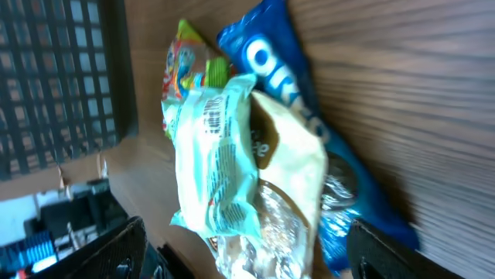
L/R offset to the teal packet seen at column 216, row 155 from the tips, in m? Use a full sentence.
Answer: The lateral move that lines the hand up with the teal packet seen at column 216, row 155 is 0.02 m to the left.
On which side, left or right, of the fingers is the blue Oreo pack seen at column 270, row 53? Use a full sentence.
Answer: The side of the gripper that the blue Oreo pack seen at column 270, row 53 is on is the right.
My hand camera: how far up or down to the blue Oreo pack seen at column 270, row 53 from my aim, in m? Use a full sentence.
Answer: The end-effector-frame vertical offset from the gripper line to the blue Oreo pack seen at column 270, row 53 comes out to 0.05 m up.
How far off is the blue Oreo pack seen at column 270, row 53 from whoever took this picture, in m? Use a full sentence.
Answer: Looking through the camera, the blue Oreo pack seen at column 270, row 53 is about 0.17 m away.
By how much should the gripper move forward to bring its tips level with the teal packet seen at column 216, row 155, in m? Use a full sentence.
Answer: Along the tool axis, the teal packet seen at column 216, row 155 sits beyond the tool tip by 0.07 m.
